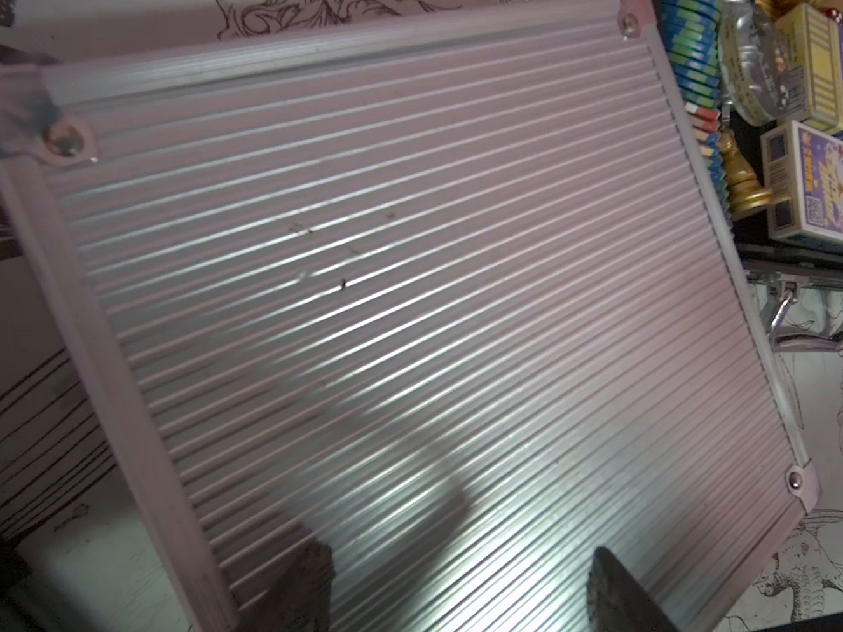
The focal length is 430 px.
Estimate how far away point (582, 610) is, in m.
0.125
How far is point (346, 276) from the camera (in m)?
0.108
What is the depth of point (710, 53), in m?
0.228
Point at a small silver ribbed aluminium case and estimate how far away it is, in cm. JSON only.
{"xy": [379, 247], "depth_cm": 11.3}
